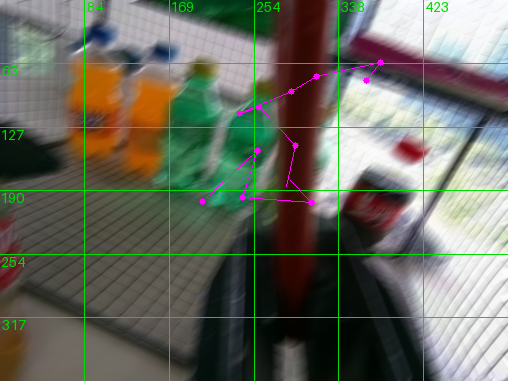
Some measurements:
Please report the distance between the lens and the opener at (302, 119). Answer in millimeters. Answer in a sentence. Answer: It's about 56 millimeters away.
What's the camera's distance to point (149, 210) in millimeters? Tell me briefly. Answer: Around 355 millimeters.
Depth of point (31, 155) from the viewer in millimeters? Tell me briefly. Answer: Estimated at 152 millimeters.
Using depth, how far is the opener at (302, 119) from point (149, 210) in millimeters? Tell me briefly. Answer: About 326 millimeters apart.
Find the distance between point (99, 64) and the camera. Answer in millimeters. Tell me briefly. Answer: Close to 378 millimeters.
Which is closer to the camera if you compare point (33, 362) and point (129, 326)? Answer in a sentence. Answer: The nearer one is point (33, 362).
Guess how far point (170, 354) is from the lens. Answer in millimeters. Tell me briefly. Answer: Roughly 212 millimeters from the viewpoint.
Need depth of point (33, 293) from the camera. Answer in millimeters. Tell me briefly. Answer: Looks like 223 millimeters.
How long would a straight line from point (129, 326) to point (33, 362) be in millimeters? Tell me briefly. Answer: Estimated: 58 millimeters.
